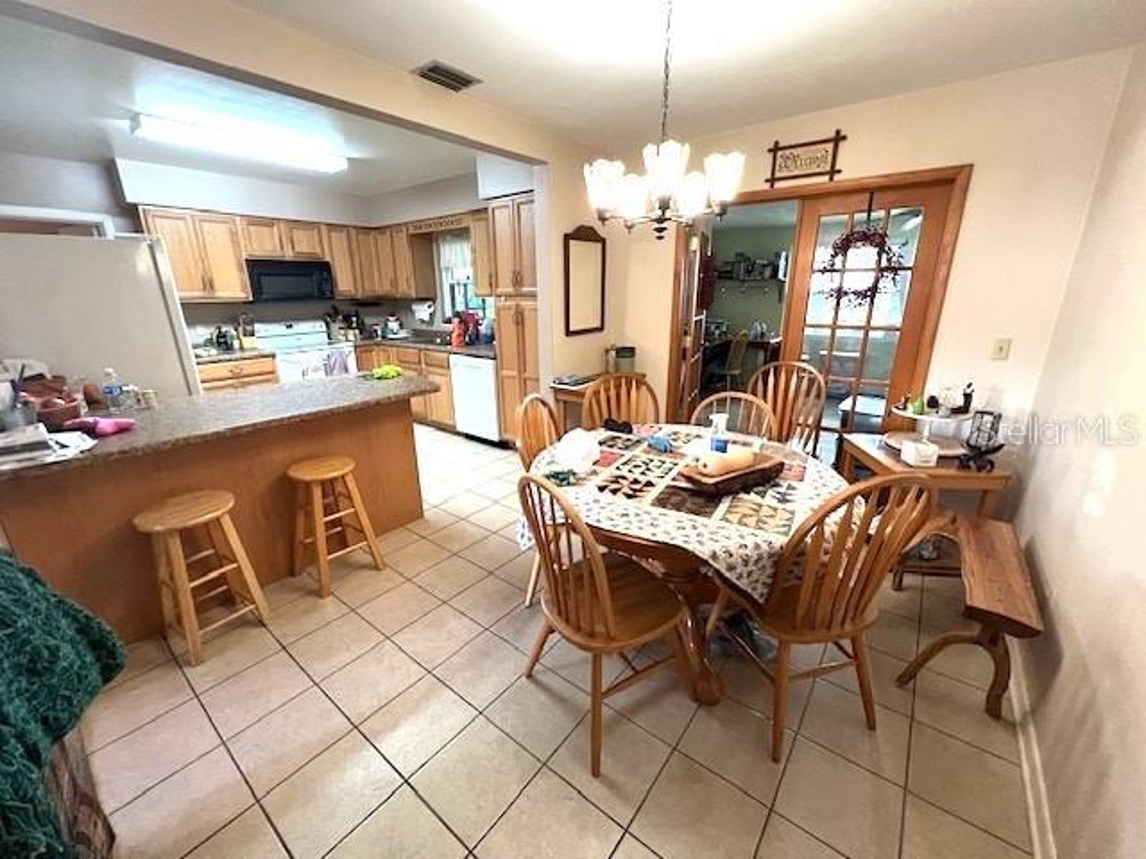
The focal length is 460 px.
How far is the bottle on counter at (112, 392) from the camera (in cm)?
223.8
